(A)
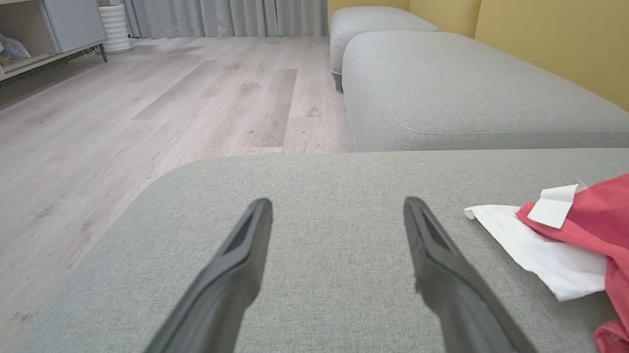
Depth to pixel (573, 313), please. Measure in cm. 21.4
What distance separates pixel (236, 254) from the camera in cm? 8.2
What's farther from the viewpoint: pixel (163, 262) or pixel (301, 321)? pixel (163, 262)
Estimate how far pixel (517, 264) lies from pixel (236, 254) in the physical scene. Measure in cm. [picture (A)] 25.9
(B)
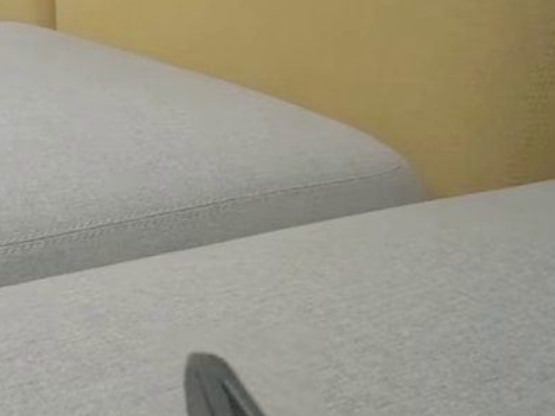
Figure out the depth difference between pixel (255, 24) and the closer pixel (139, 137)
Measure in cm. 34.9
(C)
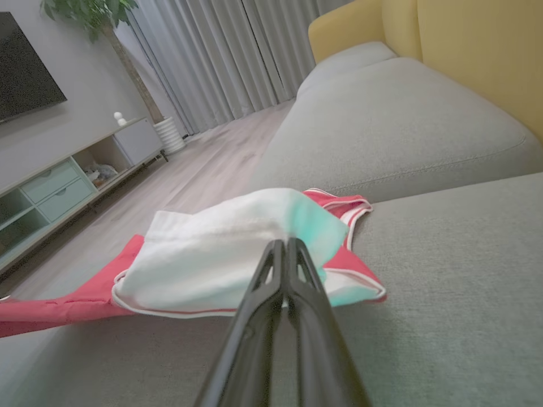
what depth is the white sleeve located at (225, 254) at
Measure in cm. 12.3
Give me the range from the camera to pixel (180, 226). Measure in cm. 14.2
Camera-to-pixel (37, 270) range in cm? 176.2
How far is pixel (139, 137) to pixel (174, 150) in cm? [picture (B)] 3.7
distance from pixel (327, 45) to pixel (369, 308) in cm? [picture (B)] 59.3
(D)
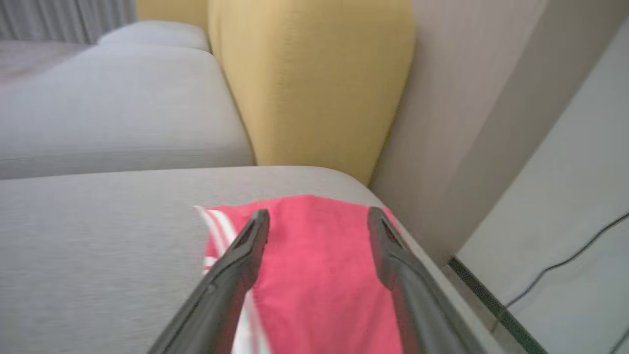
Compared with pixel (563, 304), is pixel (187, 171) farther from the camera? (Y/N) N
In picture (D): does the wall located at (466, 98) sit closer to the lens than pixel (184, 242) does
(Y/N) N
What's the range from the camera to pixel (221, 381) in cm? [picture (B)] 9.8
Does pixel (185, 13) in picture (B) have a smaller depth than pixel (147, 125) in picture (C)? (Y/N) Y
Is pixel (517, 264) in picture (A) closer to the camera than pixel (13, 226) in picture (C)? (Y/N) Y
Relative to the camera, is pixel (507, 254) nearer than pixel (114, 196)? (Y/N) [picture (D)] N
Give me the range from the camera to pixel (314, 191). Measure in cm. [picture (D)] 37.7
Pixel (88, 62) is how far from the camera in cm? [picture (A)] 259.9
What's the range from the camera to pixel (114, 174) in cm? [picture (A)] 114.3
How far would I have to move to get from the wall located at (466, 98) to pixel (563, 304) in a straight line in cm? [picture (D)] 57.9
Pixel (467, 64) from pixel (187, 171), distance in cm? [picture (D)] 50.9
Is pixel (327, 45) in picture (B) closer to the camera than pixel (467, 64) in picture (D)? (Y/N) N
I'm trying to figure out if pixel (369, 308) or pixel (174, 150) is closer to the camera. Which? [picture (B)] pixel (369, 308)
